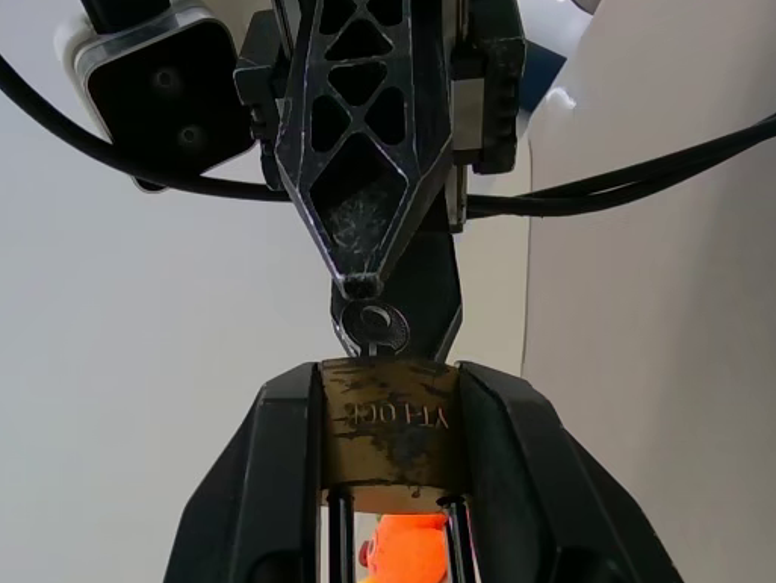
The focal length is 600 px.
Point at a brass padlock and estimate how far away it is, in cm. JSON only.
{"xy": [394, 442], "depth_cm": 9.1}
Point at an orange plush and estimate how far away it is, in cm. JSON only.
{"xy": [407, 548], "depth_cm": 44.5}
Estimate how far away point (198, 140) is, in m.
0.18
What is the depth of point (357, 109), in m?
0.09
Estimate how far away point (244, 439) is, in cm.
7.7
